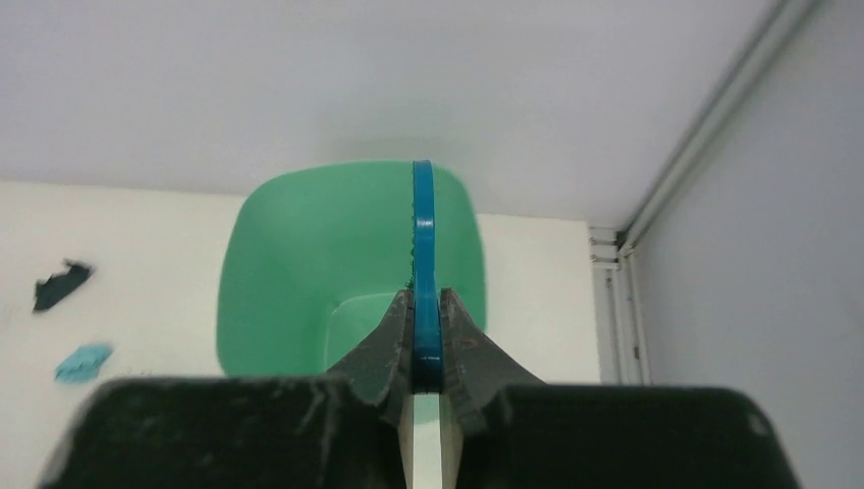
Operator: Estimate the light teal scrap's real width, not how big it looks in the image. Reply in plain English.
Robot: 4.4 centimetres, roughly.
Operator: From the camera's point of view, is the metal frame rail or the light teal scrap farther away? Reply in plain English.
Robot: It would be the light teal scrap.
